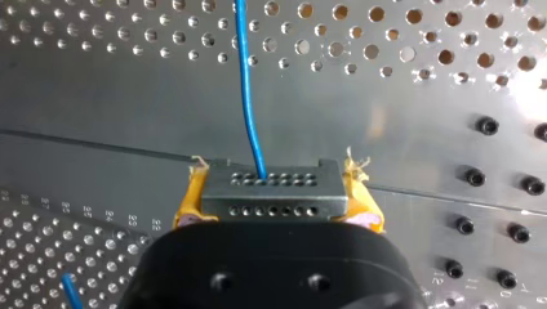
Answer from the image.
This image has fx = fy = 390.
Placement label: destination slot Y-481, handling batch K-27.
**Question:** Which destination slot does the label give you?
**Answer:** Y-481

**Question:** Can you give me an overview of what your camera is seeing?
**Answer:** I see shiny grey panels with many holes in them, and a blue cable running down from the top of the view. A gripper is at the bottom, with a grey holed block flanked by yellow material. Several short black pegs stand on the right side.

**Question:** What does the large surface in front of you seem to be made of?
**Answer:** It seems to be made of metal.

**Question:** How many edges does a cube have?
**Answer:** 12 edges

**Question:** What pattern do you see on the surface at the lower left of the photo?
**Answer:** Rows of small round holes

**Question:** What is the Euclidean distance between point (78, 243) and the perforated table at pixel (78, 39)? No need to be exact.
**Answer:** 0.16m

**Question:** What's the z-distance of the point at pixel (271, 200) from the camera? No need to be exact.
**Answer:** 0.11m

